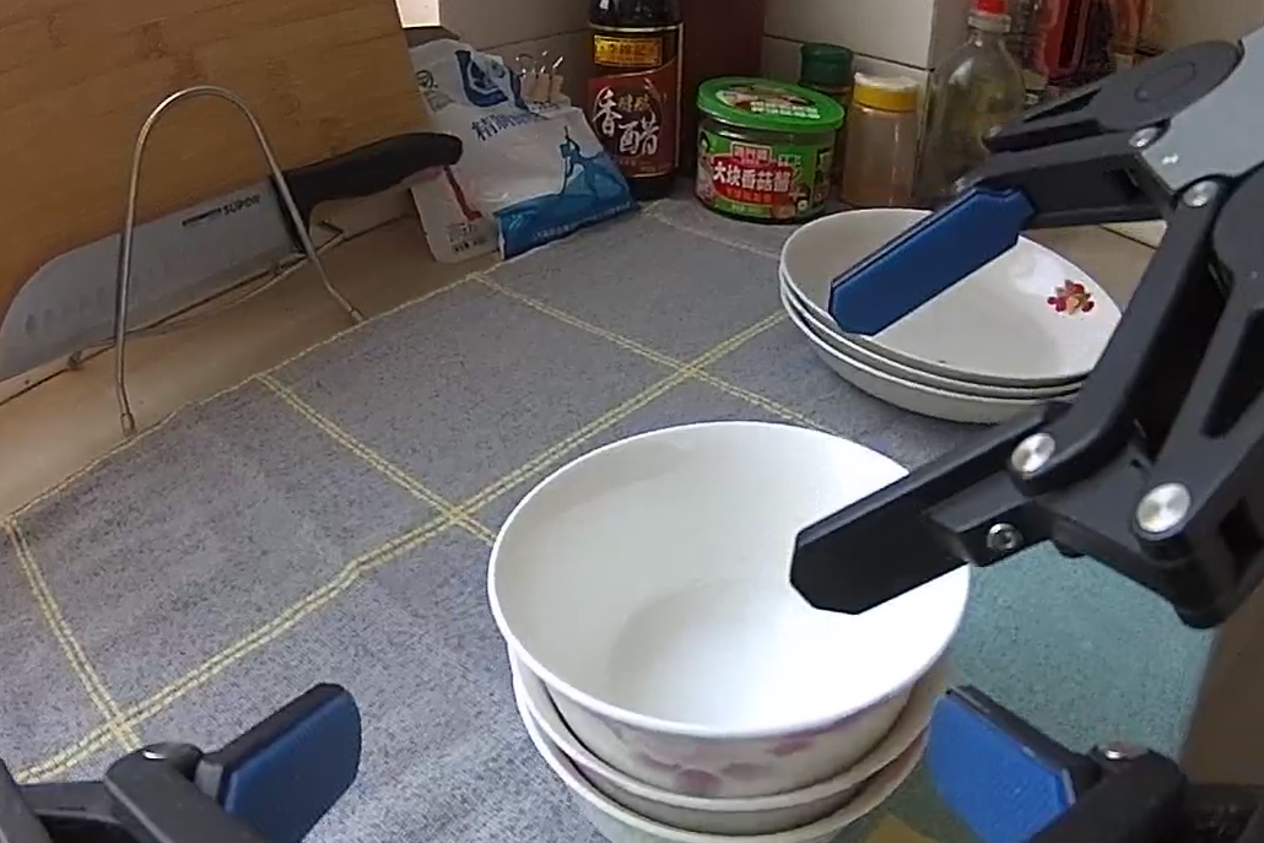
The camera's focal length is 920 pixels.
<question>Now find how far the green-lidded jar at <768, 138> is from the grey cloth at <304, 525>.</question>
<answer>The distance is about 39.3 centimetres.</answer>
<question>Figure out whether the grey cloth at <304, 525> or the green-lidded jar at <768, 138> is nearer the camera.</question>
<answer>The grey cloth sits closer.</answer>
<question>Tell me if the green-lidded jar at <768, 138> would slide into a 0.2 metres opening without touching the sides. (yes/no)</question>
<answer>Yes.</answer>
